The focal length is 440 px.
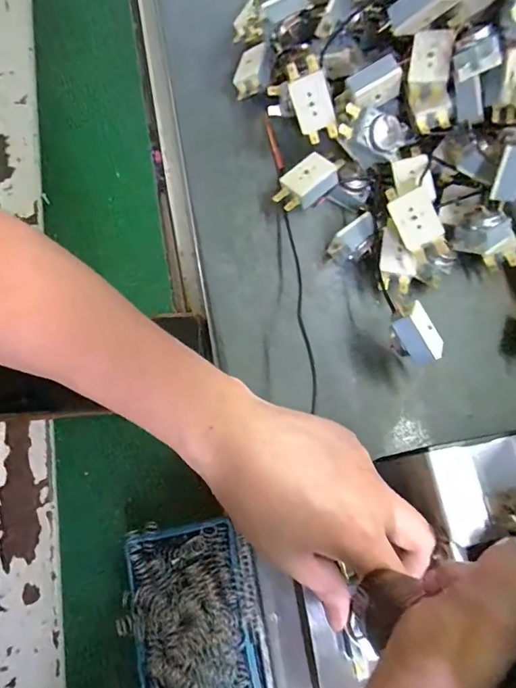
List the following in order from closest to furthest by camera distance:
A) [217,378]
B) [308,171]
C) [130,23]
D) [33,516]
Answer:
[217,378] < [33,516] < [308,171] < [130,23]

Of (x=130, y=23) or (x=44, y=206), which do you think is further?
(x=130, y=23)

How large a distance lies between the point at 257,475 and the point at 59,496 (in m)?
0.185

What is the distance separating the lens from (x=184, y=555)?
288mm

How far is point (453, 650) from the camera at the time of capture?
0.093 metres

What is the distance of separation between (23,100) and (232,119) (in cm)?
20.3

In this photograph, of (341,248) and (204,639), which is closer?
(204,639)

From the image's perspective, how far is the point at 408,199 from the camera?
31.8 cm

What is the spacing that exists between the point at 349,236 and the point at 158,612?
29.1 centimetres

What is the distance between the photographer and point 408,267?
334mm

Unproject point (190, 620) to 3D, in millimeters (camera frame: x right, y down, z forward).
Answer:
(-42, 170, 273)

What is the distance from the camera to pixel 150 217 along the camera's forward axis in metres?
0.413

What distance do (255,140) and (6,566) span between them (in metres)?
0.383

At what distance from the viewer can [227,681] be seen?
26.6cm

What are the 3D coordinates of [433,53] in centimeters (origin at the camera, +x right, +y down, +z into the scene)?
(12.7, -21.0, 32.0)

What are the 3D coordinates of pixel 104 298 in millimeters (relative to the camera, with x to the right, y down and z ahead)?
(-89, -26, 256)

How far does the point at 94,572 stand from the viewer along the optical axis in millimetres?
304

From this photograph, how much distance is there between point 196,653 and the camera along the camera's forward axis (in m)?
0.267

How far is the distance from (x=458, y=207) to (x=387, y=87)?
0.109 meters

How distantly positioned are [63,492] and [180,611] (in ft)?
0.392

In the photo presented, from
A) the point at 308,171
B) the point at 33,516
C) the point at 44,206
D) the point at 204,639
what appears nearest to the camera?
the point at 204,639

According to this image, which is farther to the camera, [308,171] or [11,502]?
[308,171]

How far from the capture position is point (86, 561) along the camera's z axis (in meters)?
0.306
